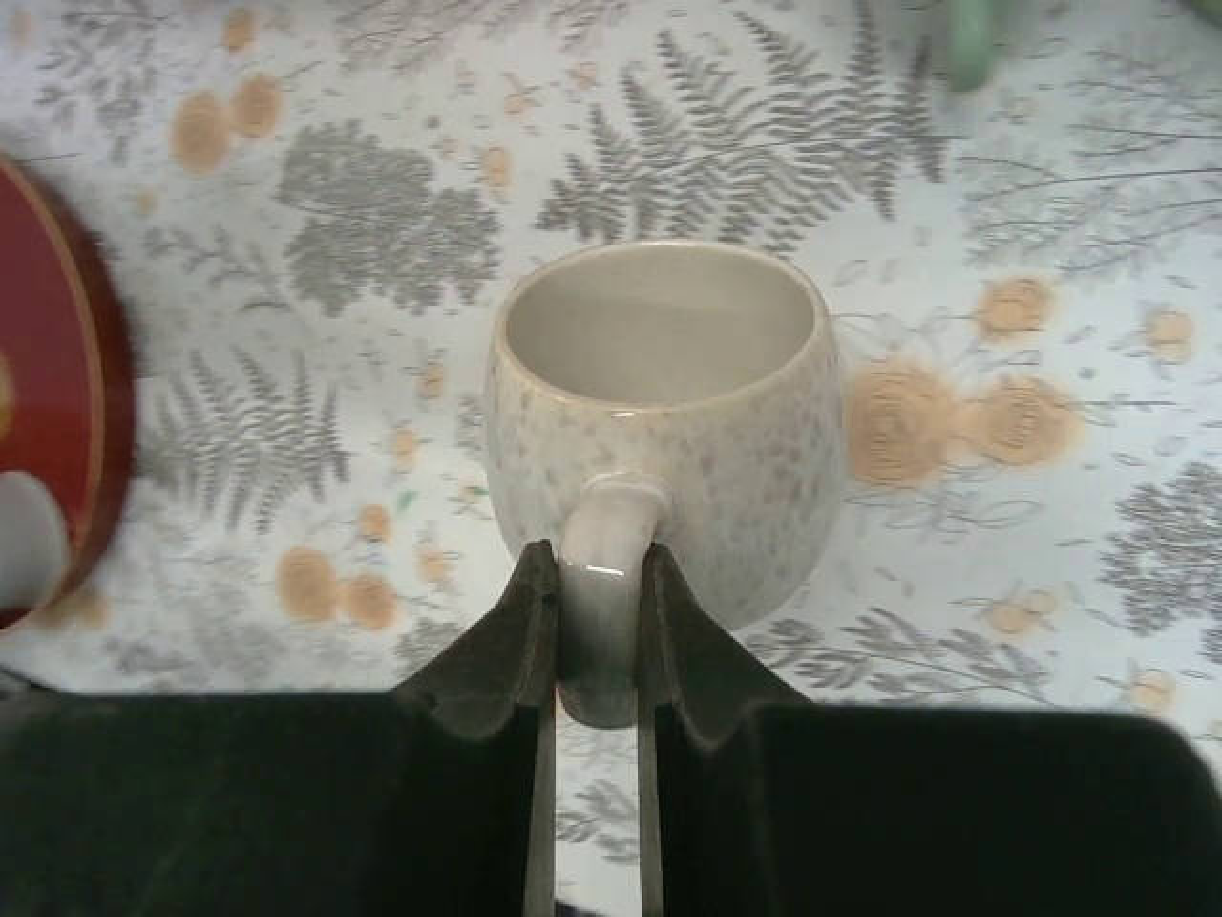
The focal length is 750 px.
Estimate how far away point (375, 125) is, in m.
0.340
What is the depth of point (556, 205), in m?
0.310
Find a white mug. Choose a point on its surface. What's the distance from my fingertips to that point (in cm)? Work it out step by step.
Where the fingertips would meet: at (604, 563), depth: about 14.9 cm
White mug: at (35, 554), depth: about 43.4 cm
Ahead = object depth - fingertip depth = 43.4 - 14.9 = 28.5 cm
Right of the fingertips: about -33.6 cm
Down from the fingertips: about 3.2 cm
Straight-line distance = sqrt(ahead^2 + right^2 + down^2) = sqrt(28.5^2 + (-33.6)^2 + 3.2^2) = 44.2 cm
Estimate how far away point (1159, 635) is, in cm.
24.3
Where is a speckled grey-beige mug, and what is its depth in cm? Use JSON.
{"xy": [684, 329], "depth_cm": 21.1}
